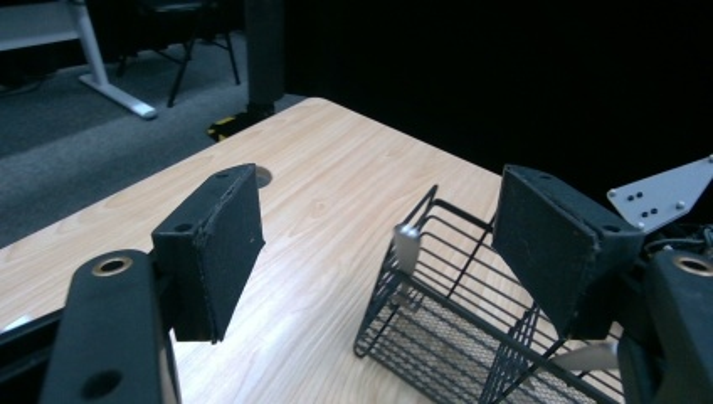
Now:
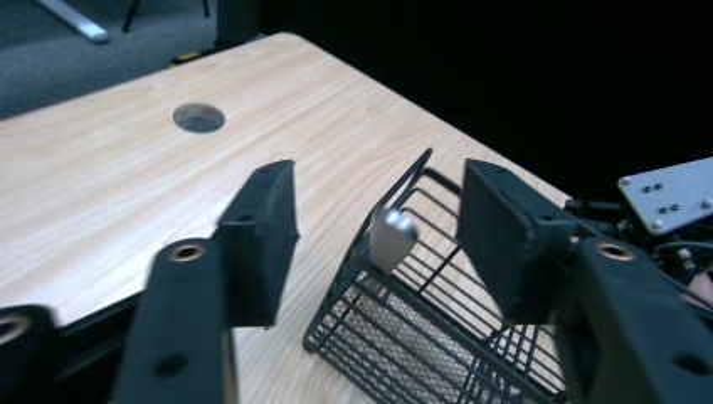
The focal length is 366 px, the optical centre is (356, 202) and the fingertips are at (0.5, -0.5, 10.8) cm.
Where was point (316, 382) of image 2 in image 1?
[367, 381]
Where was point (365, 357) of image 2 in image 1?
[409, 353]
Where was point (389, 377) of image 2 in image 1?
[429, 367]
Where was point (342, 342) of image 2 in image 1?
[389, 342]
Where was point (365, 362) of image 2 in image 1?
[410, 358]
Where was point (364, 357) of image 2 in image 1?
[408, 353]
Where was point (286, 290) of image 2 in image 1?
[336, 308]
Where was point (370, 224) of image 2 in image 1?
[395, 242]
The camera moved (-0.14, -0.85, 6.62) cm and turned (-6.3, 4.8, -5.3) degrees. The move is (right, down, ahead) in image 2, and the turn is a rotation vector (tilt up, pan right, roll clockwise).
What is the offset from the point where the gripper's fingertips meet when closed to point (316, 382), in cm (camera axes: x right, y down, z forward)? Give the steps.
In image 1: (367, 381)
Lens distortion: small
With the camera's turn undone = (367, 381) rotated by (6.3, -4.8, 5.3) degrees = (322, 333)
Shift in y = 333 - 382 = -49 px
Pixels from centre = 333 - 202 = 131 px
Depth = (focal length * move down - pixels from centre * move ahead) / shift = (366 * (-0.85) - 131 * 6.62) / (-49) = (-311.1 - 867.22) / (-49) = -1178.32 / (-49) = 24.0 cm
Right of the camera ~ -2.6 cm
Down from the camera ~ 12.0 cm
From the fingertips = (right, down, depth) - fingertips = (-2.6, 12.0, 24.0) - (0.5, -0.5, 10.8) = (-3.1, 12.5, 13.2) cm
Between the fingers? no
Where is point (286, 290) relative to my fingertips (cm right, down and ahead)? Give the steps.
In image 1: (336, 308)
Lens distortion: small
With the camera's turn undone = (336, 308) rotated by (6.3, -4.8, 5.3) degrees = (298, 263)
Shift in y = 263 - 290 = -27 px
Pixels from centre = 263 - 202 = 61 px
Depth = (focal length * move down - pixels from centre * move ahead) / shift = (366 * (-0.85) - 61 * 6.62) / (-27) = (-311.1 - 403.82) / (-27) = -714.92 / (-27) = 26.5 cm
Right of the camera = (x - centre x) * depth / focal length = (286 - 356) * 26.5 / 366 = -5.1 cm
Down from the camera = (y - centre y) * depth / focal length = (290 - 202) * 26.5 / 366 = 6.4 cm
From the fingertips = (right, down, depth) - fingertips = (-5.1, 6.4, 26.5) - (0.5, -0.5, 10.8) = (-5.6, 6.9, 15.7) cm
Between the fingers? no
